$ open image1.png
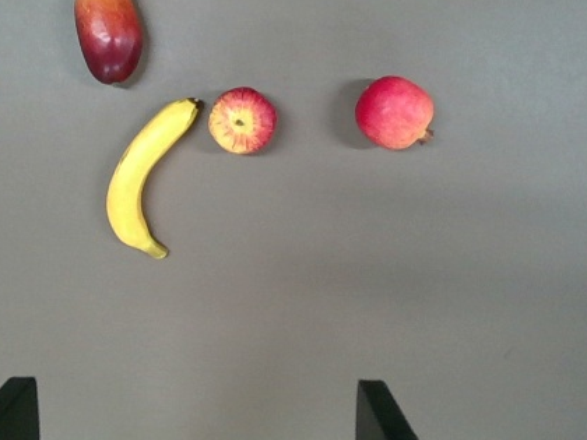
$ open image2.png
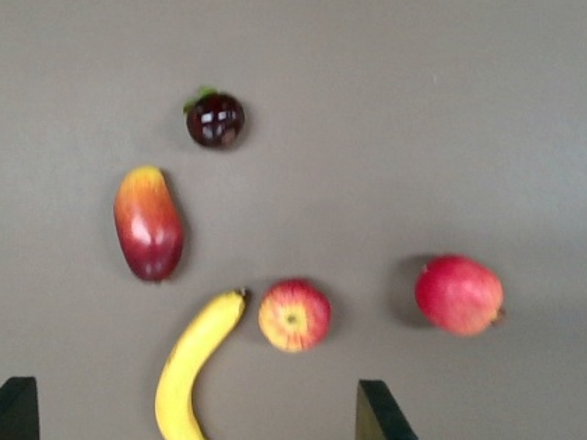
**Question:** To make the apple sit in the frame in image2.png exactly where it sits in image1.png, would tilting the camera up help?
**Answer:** no

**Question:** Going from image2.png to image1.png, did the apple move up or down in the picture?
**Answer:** up

